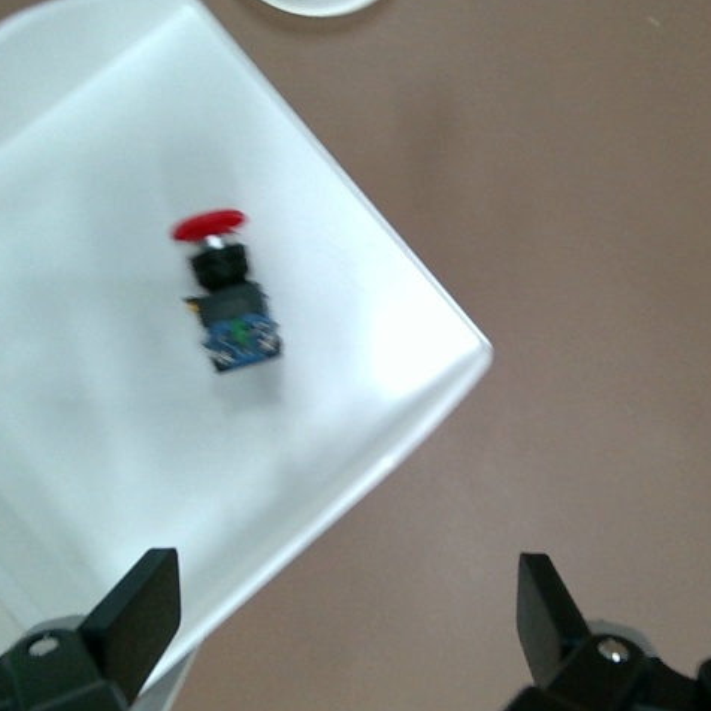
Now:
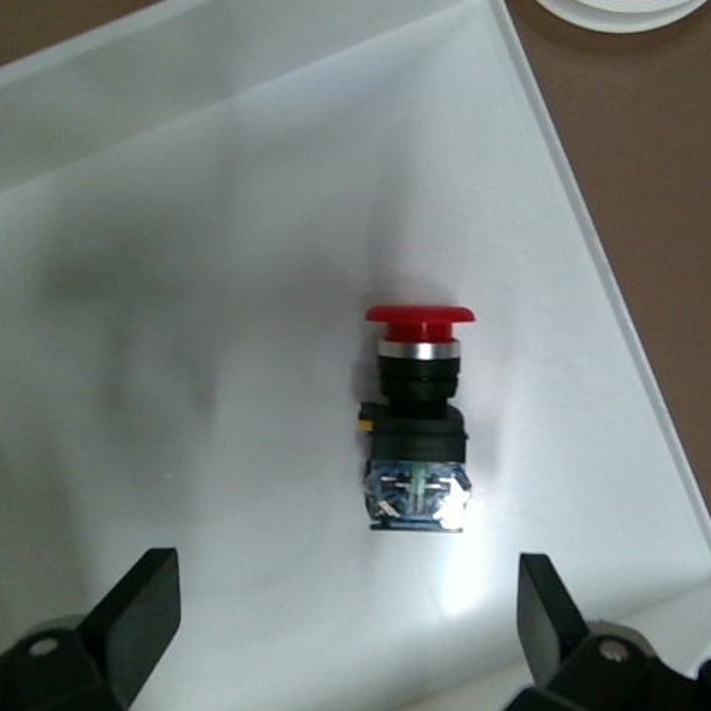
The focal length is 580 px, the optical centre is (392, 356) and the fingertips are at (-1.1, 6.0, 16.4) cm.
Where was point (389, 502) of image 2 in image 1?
[225, 353]
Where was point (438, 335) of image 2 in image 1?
[221, 232]
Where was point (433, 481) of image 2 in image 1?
[249, 328]
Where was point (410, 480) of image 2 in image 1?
[233, 332]
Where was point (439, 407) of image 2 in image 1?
[239, 279]
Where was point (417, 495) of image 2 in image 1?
[241, 341]
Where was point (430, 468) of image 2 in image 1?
[244, 319]
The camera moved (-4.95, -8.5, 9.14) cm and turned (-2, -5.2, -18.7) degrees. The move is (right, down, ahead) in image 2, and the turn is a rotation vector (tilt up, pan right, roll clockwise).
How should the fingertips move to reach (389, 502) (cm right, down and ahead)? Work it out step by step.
Same point in image 1: (225, 353)
Lens distortion: small
Corrected for the turn = (225, 353) rotated by (2, 5.2, 18.7) degrees = (292, 289)
Shift in y = 289 − 502 = -213 px
Pixels from centre = 289 − 356 = -67 px
Depth = (focal length × move down − pixels from centre × move ahead) / shift = (580 × (-8.5) − (-67) × 9.14) / (-213) = (-4930 − (-612.38)) / (-213) = -4317.62 / (-213) = 20.3 cm
Right of the camera = (x − centre x) × depth / focal length = (389 − 392) × 20.3 / 580 = -0.1 cm
Down from the camera = (y − centre y) × depth / focal length = (502 − 356) × 20.3 / 580 = 5.1 cm
From the fingertips = (right, down, depth) − fingertips = (-0.1, 5.1, 20.3) − (-1.1, 6.0, 16.4) = (1.0, -0.9, 3.9) cm
Between the fingers? no
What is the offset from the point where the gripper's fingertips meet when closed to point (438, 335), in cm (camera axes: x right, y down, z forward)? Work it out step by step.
Same point in image 1: (221, 232)
Lens distortion: small
Corrected for the turn = (221, 232) rotated by (2, 5.2, 18.7) degrees = (326, 174)
Shift in y = 174 − 335 = -161 px
Pixels from centre = 174 − 356 = -182 px
Depth = (focal length × move down − pixels from centre × move ahead) / shift = (580 × (-8.5) − (-182) × 9.14) / (-161) = (-4930 − (-1663.48)) / (-161) = -3266.52 / (-161) = 20.3 cm
Right of the camera = (x − centre x) × depth / focal length = (438 − 392) × 20.3 / 580 = 1.6 cm
Down from the camera = (y − centre y) × depth / focal length = (335 − 356) × 20.3 / 580 = -0.7 cm
From the fingertips = (right, down, depth) − fingertips = (1.6, -0.7, 20.3) − (-1.1, 6.0, 16.4) = (2.7, -6.7, 3.9) cm
Between the fingers? no
